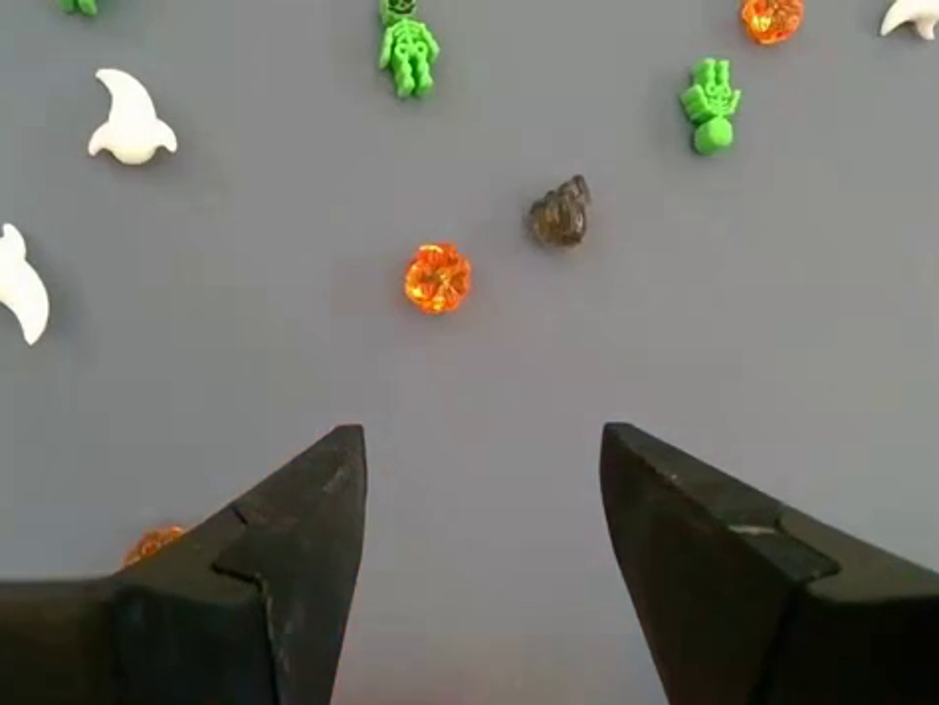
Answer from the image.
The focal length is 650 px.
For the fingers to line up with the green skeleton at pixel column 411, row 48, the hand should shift 1.3 cm left.
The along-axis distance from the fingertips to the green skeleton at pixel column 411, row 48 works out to 13.9 cm.
